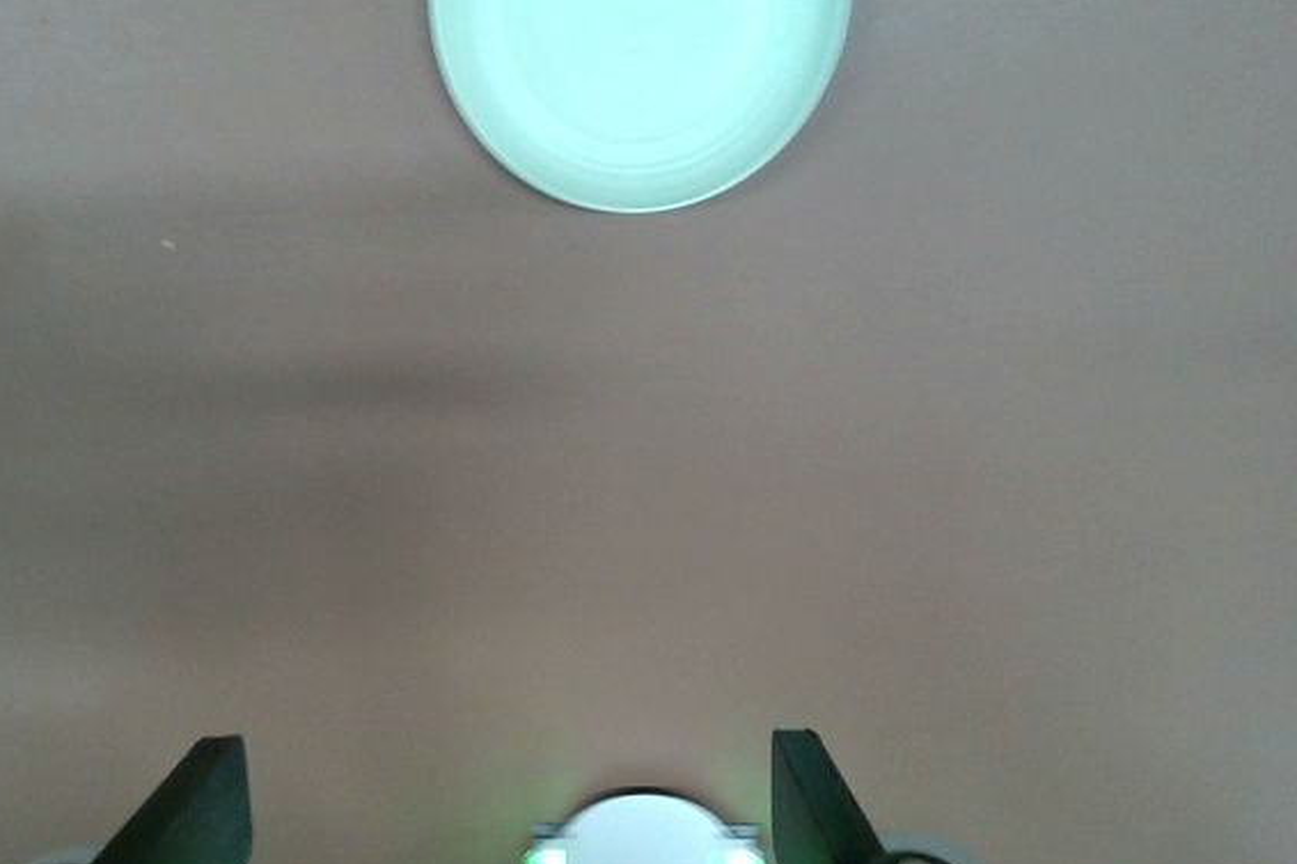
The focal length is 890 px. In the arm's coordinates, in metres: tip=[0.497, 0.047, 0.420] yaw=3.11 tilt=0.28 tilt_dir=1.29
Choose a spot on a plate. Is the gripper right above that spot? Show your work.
Plate: at (642, 24)
Going straight down, the gripper lands at: (590, 266)
Gap right in the picture ≈ 0.030 m
Gap up in the picture ≈ 0.138 m
Picture right, in the arm's axes = (cos(yaw), sin(yaw)) = (cos(3.11), sin(3.11)) = (-1.000, 0.032)
Picture up, in the arm's axes = (-sin(yaw), cos(yaw)) = (-0.032, -1.000)
Move = gap right × picture right + gap up × picture up = 0.030 × (-1.000, 0.032) + 0.138 × (-0.032, -1.000) = (-0.034, -0.137) m
Goal = tip + move = (0.497, 0.047) + (-0.034, -0.137) = (0.463, -0.090) m
Length of the move = √((-0.034)² + (-0.137)²) = 0.141 m
Lined up (within 0.02 m)? 0.141 ≥ 0.02, so no
